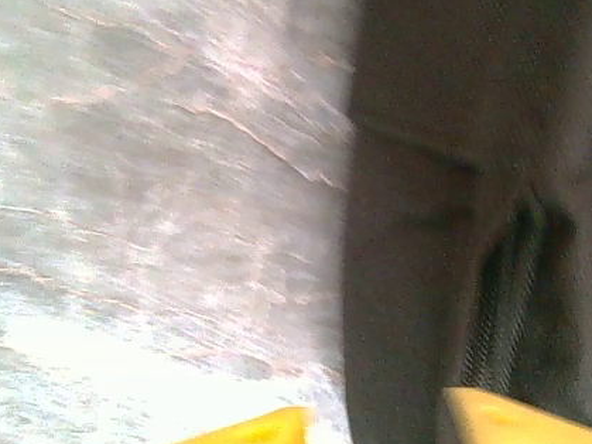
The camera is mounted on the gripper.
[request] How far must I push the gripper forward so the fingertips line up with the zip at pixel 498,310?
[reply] About 4.6 cm, forward only.
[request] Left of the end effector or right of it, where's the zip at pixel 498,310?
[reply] Going by the photo, right.
